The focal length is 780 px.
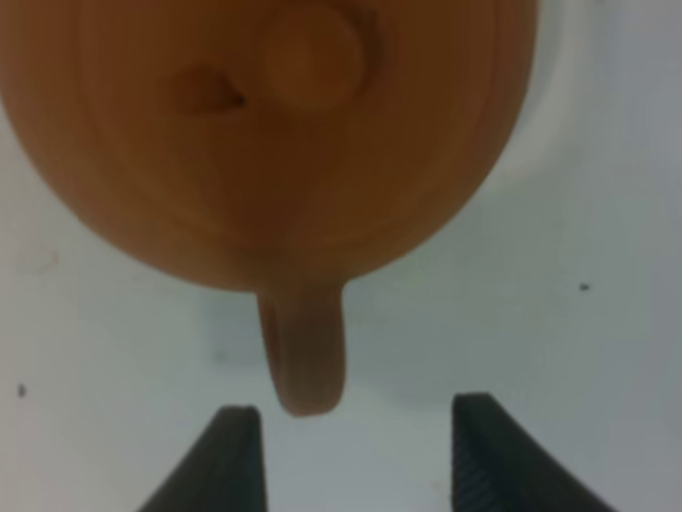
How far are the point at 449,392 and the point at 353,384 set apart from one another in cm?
2.7

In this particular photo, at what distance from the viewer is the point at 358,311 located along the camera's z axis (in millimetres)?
200

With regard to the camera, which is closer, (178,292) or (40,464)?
(40,464)

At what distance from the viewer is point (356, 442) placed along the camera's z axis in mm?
215

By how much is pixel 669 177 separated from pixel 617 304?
0.118 ft

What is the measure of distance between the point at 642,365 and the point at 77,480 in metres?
0.165

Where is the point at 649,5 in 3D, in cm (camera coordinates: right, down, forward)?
(7.1, -5.7, 18.0)

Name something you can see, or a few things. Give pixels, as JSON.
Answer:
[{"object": "handle", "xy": [302, 360]}]

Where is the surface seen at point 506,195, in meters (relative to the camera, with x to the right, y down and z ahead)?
(0.041, -0.015, 0.194)

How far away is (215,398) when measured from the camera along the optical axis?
20.3 cm

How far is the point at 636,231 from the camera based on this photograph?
203 millimetres

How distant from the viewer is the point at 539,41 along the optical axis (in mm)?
180

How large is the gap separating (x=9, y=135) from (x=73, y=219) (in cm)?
2.3

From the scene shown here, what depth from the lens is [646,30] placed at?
0.182 meters

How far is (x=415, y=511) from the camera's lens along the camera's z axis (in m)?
0.227

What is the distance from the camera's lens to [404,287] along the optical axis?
199 mm

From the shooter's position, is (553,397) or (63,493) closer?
(63,493)

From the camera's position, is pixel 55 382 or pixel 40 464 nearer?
pixel 40 464
